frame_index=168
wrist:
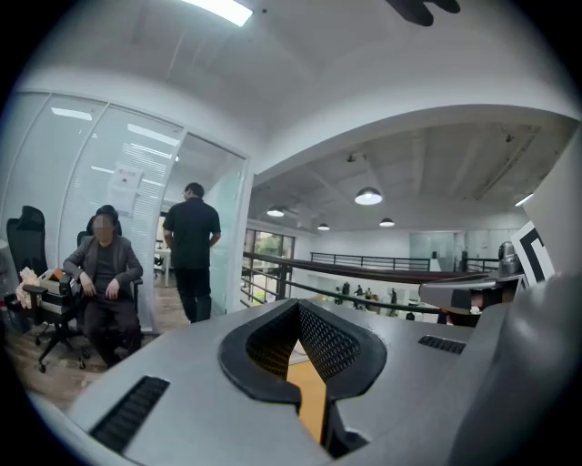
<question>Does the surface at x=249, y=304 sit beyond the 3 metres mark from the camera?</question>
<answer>no</answer>
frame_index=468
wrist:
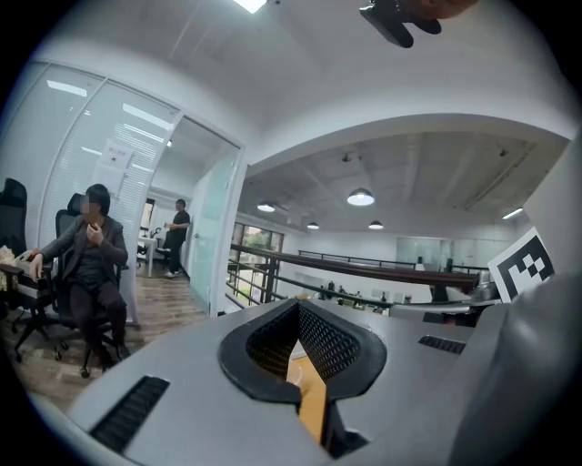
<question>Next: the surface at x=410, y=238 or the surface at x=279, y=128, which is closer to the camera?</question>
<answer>Of the surface at x=410, y=238 and the surface at x=279, y=128, the lower depth value goes to the surface at x=279, y=128.</answer>
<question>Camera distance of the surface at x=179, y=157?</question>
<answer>The surface at x=179, y=157 is at a depth of 2.83 metres.</answer>
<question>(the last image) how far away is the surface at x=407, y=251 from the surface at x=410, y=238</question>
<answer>The distance separating the surface at x=410, y=238 and the surface at x=407, y=251 is roughly 0.58 metres.</answer>
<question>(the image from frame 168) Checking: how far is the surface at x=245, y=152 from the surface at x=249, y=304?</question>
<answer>Measured point to point, the surface at x=245, y=152 and the surface at x=249, y=304 are 2.15 metres apart.</answer>
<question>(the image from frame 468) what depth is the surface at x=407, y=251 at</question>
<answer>The depth of the surface at x=407, y=251 is 4.73 metres.</answer>
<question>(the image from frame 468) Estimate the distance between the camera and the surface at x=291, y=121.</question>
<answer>Seen from the camera, the surface at x=291, y=121 lies at a depth of 1.46 metres.</answer>
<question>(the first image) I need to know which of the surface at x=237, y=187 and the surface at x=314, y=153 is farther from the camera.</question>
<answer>Of the surface at x=237, y=187 and the surface at x=314, y=153, the one farther from the camera is the surface at x=237, y=187.</answer>
